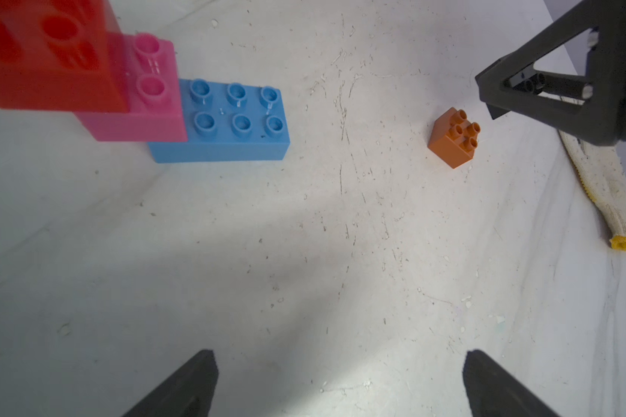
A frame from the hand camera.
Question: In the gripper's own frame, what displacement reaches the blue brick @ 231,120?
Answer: 5.5 cm to the left / 7.3 cm up / 7.0 cm forward.

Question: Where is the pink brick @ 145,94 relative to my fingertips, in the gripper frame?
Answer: 6.9 cm to the left / 8.5 cm up / 3.5 cm forward.

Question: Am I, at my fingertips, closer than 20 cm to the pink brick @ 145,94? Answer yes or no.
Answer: Yes.

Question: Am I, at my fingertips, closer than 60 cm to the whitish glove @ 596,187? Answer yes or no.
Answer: Yes.

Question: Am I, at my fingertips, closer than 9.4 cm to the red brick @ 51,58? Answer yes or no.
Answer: No.

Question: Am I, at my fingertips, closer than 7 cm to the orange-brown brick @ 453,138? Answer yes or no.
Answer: No.

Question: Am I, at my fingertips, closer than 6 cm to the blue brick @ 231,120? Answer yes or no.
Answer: No.

